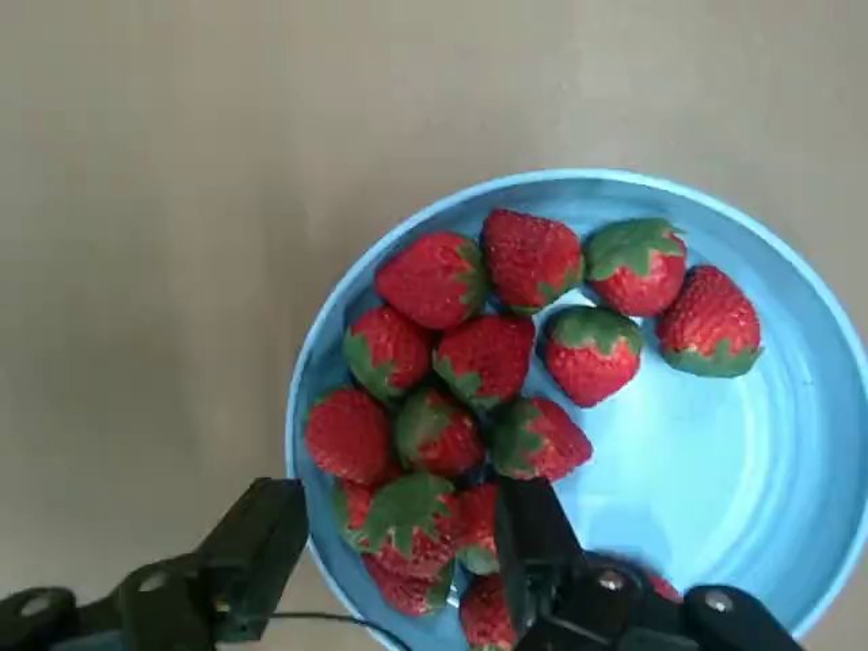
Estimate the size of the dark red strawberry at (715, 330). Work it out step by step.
Physical span ~ 2.9 cm
Edge pixels: (674, 304), (757, 357)
Span in pixels = sqrt((757 - 674)**2 + (357 - 304)**2) = 98 px
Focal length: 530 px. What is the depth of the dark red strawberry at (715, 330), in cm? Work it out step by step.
Depth = focal length * physical span / span in pixels = 530 * 2.9 / 98 = 15.7 cm
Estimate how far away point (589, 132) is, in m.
0.18
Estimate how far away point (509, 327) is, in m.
0.17
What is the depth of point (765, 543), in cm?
19.0
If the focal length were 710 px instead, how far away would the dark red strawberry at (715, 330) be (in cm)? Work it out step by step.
Depth = focal length * physical span / span in pixels = 710 * 2.9 / 98 = 21.0 cm
